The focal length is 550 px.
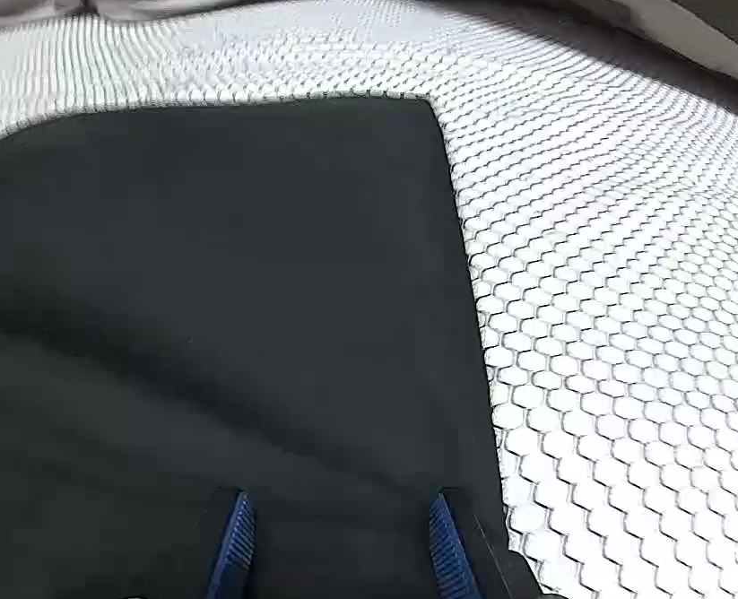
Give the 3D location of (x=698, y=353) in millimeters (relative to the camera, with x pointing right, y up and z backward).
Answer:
(114, -16, -164)

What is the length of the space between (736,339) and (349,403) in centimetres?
14.6

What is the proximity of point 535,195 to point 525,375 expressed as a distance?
99 millimetres

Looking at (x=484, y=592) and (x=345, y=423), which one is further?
(x=345, y=423)

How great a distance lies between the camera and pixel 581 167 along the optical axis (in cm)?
24.9

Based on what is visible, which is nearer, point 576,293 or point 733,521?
point 733,521

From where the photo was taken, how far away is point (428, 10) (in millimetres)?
458

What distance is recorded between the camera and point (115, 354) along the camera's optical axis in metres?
0.140

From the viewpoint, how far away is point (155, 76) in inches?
13.61

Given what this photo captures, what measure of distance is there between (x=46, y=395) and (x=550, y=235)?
18.3 cm

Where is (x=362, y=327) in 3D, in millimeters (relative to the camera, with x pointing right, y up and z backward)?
(-2, -8, -157)

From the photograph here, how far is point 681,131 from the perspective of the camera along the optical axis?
11.85 inches

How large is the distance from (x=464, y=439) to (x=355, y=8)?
1.441 feet

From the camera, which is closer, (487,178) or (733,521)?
(733,521)

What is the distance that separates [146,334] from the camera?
14.4cm

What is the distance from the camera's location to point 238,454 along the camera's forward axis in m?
0.126

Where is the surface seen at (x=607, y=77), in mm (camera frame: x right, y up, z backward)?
(180, 170, -362)

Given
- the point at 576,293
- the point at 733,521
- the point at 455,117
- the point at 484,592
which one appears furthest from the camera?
the point at 455,117

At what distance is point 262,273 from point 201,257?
0.021 meters

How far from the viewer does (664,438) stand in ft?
0.461

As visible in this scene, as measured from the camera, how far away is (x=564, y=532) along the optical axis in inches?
4.77

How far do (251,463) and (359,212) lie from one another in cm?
10.2

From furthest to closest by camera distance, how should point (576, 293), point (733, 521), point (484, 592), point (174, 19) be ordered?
point (174, 19), point (576, 293), point (733, 521), point (484, 592)
